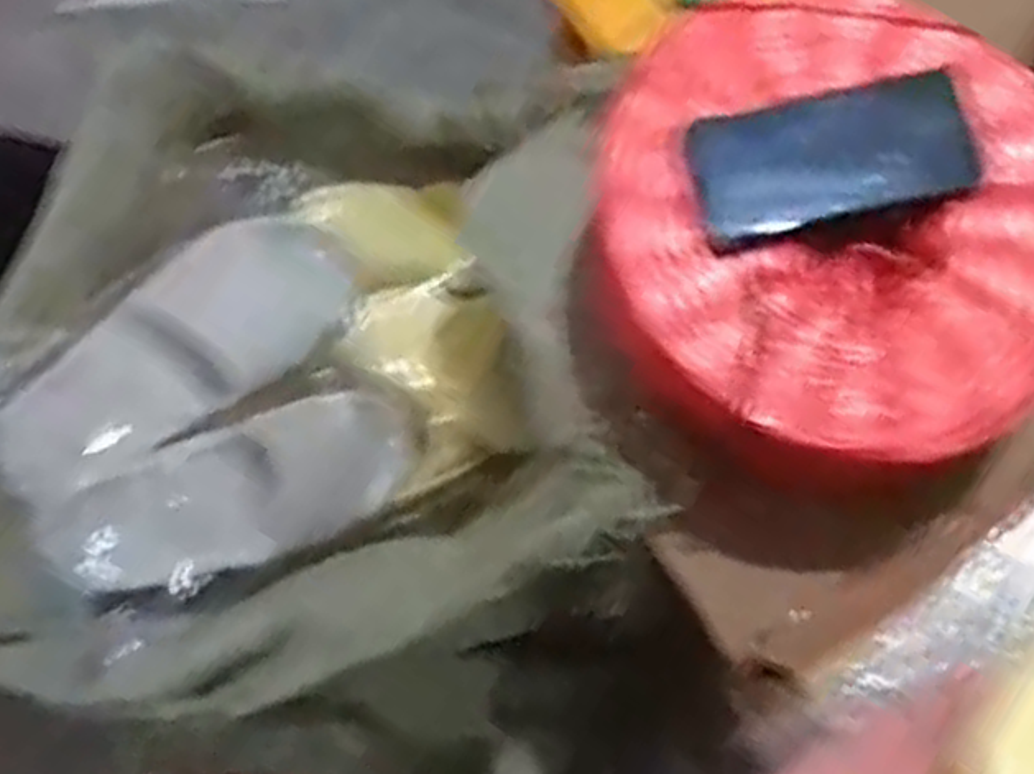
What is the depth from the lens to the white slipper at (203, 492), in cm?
83.5
